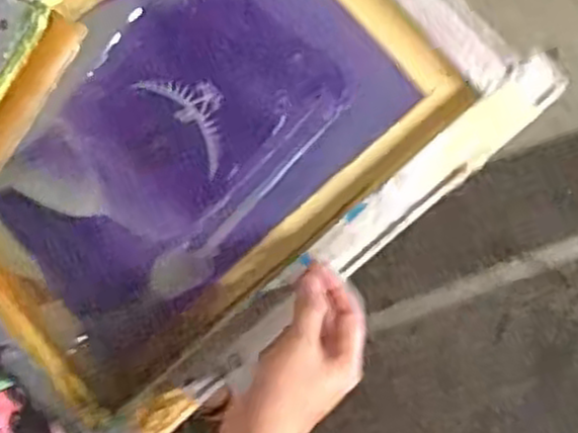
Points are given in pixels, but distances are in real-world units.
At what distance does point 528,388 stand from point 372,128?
1008 mm

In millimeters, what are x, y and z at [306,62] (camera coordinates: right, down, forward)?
(14, -130, 638)

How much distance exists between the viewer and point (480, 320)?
1.579 metres

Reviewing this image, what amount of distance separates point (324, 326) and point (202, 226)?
0.146 metres

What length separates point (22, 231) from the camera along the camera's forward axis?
65.7 cm

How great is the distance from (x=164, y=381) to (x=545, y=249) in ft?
3.750

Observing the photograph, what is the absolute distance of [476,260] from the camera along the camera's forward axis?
1629 mm

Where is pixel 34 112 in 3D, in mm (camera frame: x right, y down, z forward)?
(-204, -83, 589)

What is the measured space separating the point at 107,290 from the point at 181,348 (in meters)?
0.082

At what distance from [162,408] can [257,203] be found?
0.185 meters

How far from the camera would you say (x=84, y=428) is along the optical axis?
0.639 meters

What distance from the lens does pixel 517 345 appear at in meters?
1.544

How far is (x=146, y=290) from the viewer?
661 millimetres

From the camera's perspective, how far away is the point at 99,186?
656 millimetres

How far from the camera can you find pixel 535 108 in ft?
2.031

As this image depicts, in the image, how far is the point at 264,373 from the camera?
53.8 cm

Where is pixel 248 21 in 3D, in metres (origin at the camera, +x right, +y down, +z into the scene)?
(-0.035, -0.167, 0.640)
